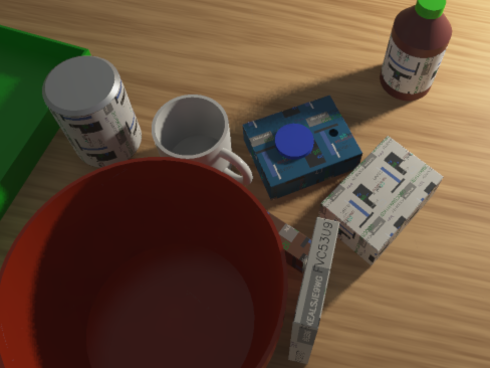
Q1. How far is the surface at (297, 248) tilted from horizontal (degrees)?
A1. ~0 degrees

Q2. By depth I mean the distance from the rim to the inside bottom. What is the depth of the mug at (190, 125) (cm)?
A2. ~7 centimetres

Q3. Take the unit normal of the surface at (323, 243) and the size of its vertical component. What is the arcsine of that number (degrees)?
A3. ~90 degrees

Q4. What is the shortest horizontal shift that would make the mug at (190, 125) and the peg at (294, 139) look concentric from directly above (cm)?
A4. ~11 centimetres

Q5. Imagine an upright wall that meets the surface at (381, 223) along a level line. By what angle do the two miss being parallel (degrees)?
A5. ~90 degrees

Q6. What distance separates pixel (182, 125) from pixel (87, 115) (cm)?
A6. ~11 centimetres

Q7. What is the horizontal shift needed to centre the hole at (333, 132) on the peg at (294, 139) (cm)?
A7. ~5 centimetres

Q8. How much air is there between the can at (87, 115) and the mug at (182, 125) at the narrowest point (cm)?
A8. ~3 centimetres

